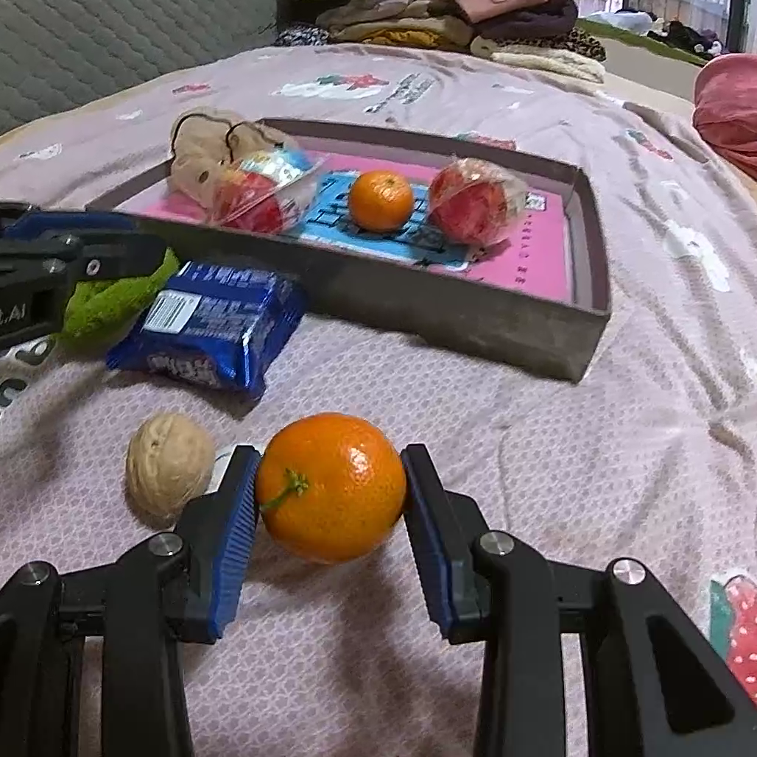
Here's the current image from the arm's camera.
Before I pick it up, is the orange at (331, 482) wider than 3 inches?
A: No
B: Yes
Answer:
A
The orange at (331, 482) is how far from the crinkled blue foil snack packet at (216, 326)?
A: 2.1 inches
B: 3.7 inches
C: 1.2 inches
D: 6.3 inches
Answer:
B
Depth check: which is nearer the camera, the orange at (331, 482) or the crinkled blue foil snack packet?
A: the crinkled blue foil snack packet
B: the orange
Answer:
B
